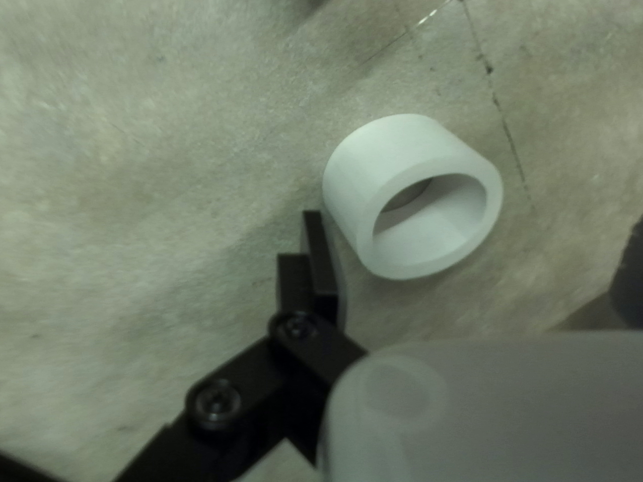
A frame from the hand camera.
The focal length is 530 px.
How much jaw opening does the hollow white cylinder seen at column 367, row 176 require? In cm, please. 6.2 cm
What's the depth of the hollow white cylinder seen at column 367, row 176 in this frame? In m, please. 0.212 m
